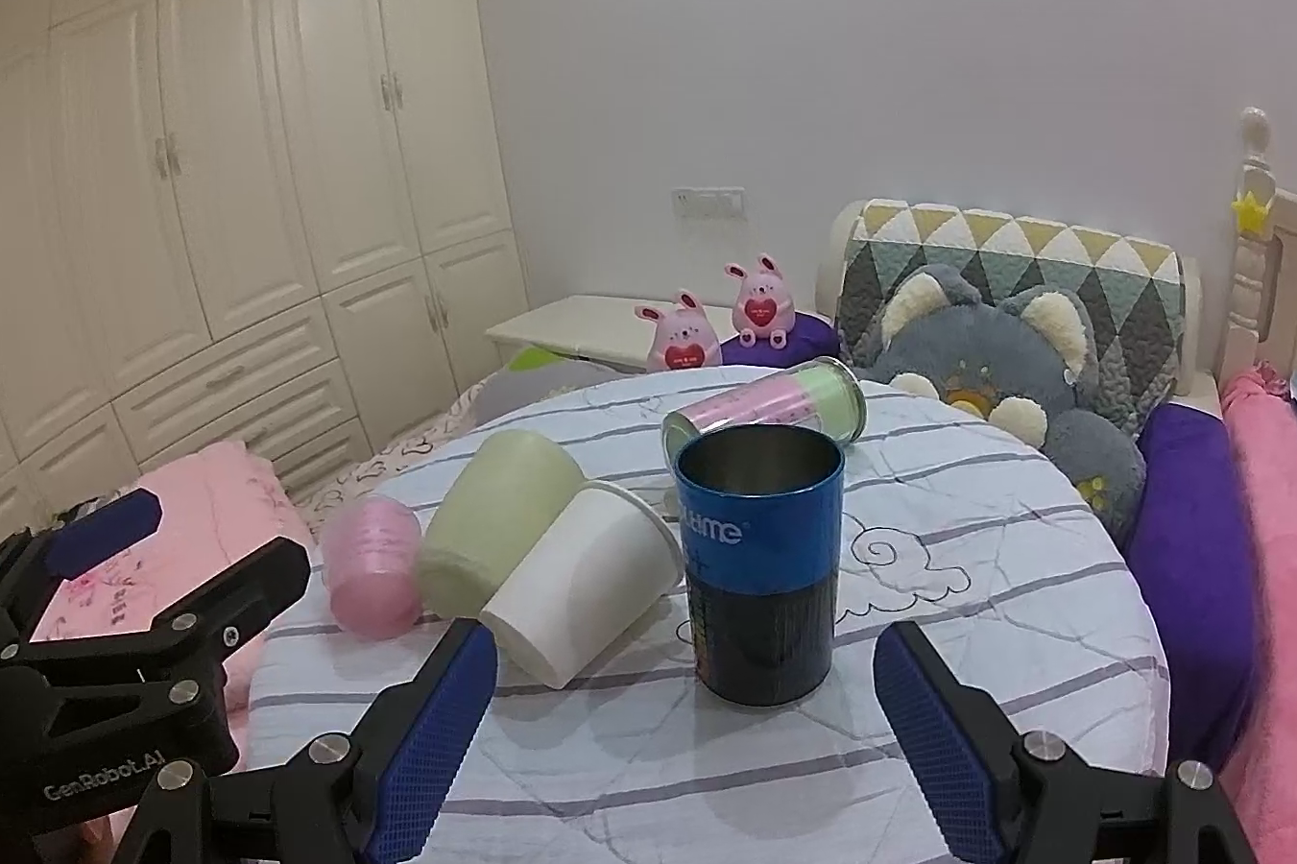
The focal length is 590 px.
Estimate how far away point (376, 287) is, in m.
1.728
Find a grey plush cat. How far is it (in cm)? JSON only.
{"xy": [1020, 366], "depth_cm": 78.6}
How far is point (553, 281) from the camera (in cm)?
203.9
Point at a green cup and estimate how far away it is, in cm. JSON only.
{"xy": [519, 478], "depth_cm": 32.3}
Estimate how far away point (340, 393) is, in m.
1.738
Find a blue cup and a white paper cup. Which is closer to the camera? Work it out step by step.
Blue cup: pixel (770, 625), depth ≈ 22.2 cm
White paper cup: pixel (605, 561), depth ≈ 26.7 cm
Depths: 22.2 < 26.7
Answer: blue cup
